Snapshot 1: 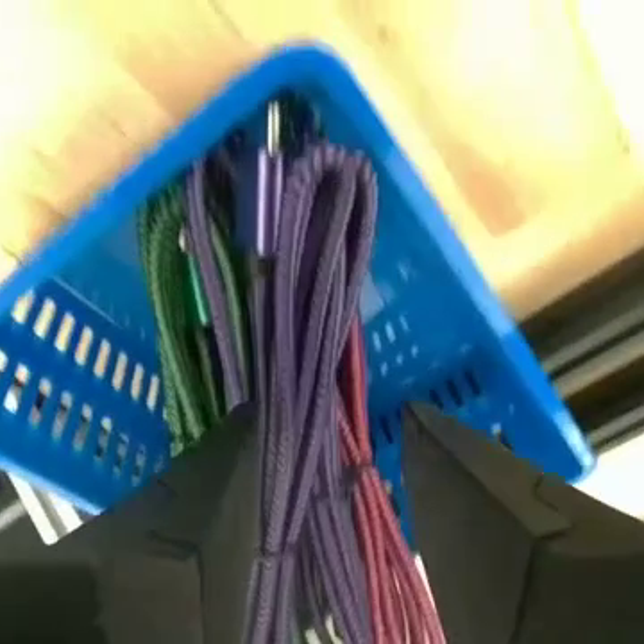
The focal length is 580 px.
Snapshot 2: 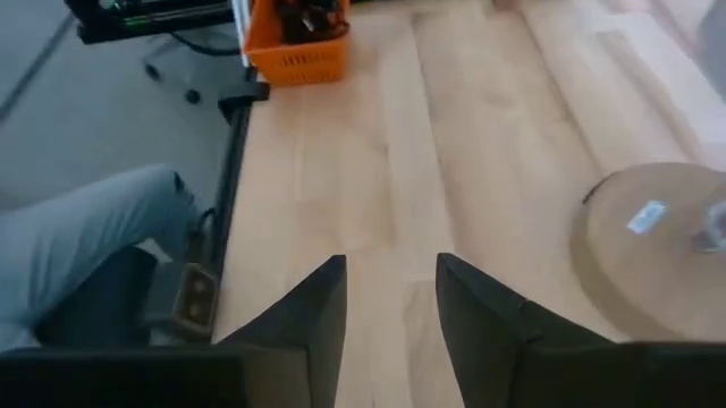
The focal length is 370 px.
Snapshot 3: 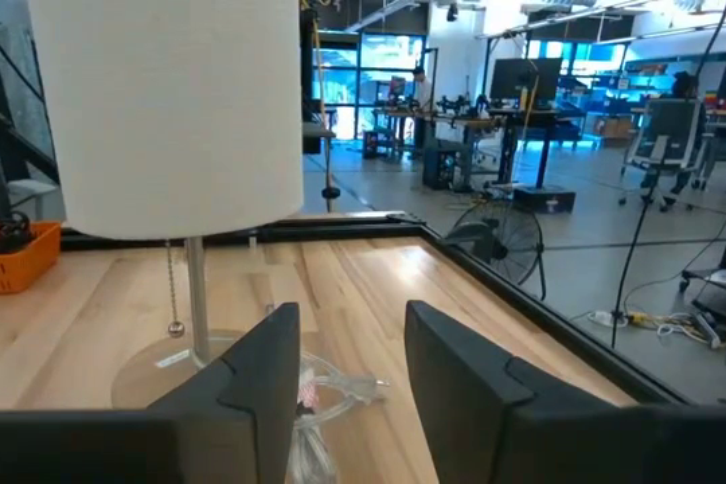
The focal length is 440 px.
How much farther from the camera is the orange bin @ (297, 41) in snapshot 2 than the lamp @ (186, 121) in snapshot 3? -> 18.5 cm.
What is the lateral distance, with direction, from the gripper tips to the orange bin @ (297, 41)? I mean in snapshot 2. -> Left by 8.0 cm.
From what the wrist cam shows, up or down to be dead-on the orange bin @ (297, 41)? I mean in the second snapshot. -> Up.
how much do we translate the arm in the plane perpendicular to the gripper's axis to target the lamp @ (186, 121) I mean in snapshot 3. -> Left by 7.6 cm and up by 3.7 cm.
